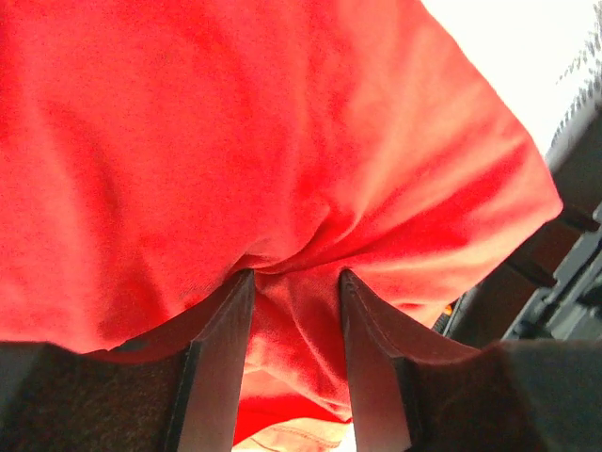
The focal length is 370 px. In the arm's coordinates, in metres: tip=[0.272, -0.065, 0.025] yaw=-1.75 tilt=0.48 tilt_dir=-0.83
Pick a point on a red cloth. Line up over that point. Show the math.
Red cloth: pixel (189, 143)
Where the gripper would land: (292, 273)
Offset right in the image ≈ -0.033 m
Offset up in the image ≈ 0.053 m
Image right, in the arm's axes = (cos(yaw), sin(yaw)) = (cos(-1.75), sin(-1.75)) = (-0.178, -0.984)
Image up, in the arm's axes = (-sin(yaw), cos(yaw)) = (0.984, -0.178)
Move = offset right × image right + offset up × image up = -0.033 × (-0.178, -0.984) + 0.053 × (0.984, -0.178) = (0.058, 0.023) m
New position = tip + move = (0.272, -0.065) + (0.058, 0.023) = (0.330, -0.042) m
Length of the move = √(0.058² + 0.023²) = 0.062 m
Lined up before the move (within 0.02 m)? 0.062 ≥ 0.02, so no
